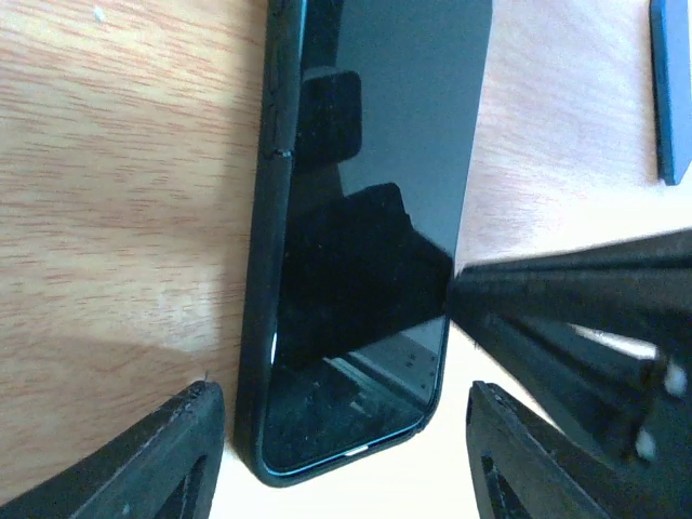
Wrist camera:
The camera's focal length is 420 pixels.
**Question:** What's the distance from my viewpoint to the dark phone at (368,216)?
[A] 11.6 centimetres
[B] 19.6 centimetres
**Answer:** A

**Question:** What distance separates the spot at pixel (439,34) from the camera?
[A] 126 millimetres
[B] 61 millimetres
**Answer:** A

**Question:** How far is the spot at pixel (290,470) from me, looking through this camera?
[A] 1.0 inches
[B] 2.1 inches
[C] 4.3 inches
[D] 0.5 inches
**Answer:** C

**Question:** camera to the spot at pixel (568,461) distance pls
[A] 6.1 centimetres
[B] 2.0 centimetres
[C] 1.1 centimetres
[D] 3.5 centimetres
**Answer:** A

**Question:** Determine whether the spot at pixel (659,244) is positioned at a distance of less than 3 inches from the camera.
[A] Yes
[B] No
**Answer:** B

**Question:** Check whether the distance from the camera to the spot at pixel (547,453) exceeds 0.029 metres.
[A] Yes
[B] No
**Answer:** A

